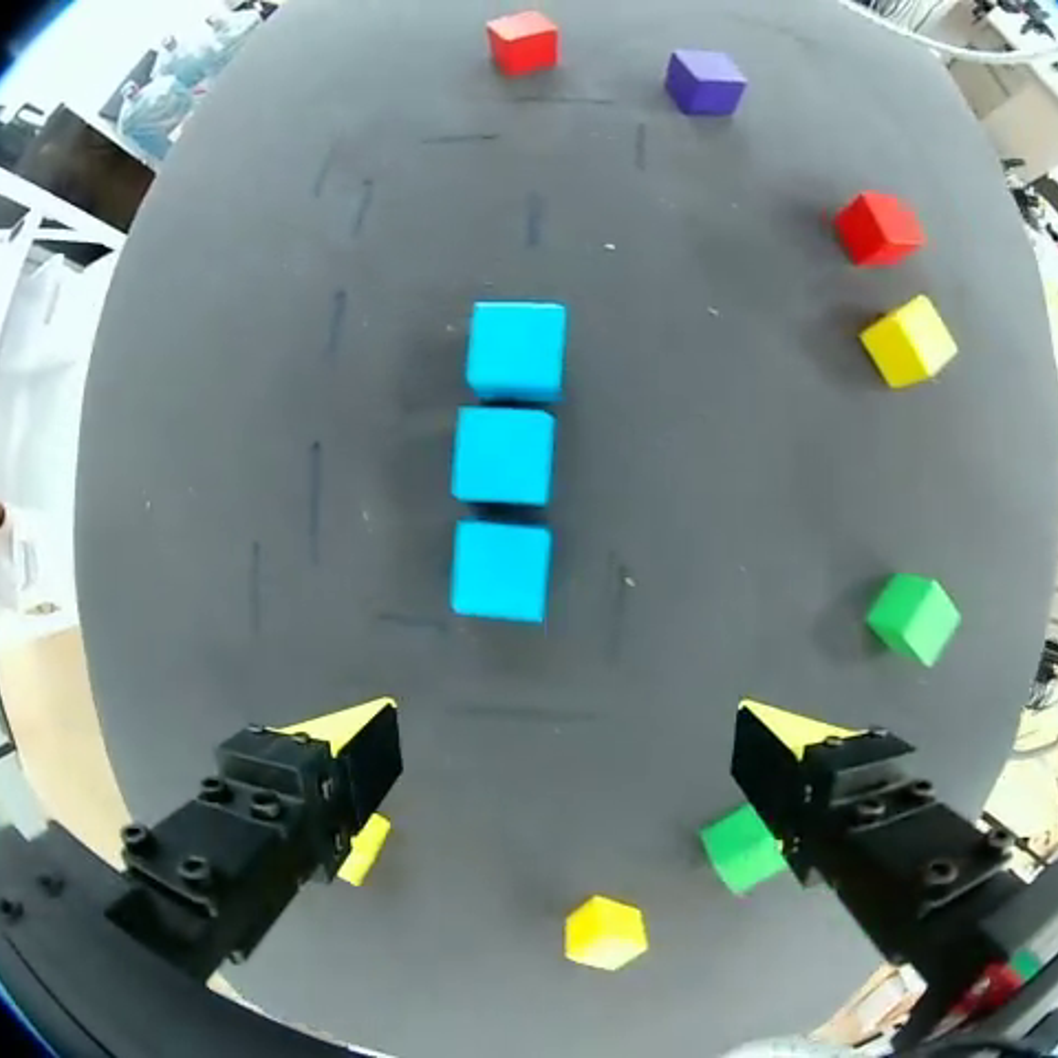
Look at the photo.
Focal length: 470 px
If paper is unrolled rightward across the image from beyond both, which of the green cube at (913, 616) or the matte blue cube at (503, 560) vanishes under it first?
the matte blue cube
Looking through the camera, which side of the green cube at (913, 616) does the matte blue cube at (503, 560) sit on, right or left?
left
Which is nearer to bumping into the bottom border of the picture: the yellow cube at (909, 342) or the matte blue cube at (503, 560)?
the matte blue cube
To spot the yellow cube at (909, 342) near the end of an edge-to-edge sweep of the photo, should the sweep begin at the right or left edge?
left
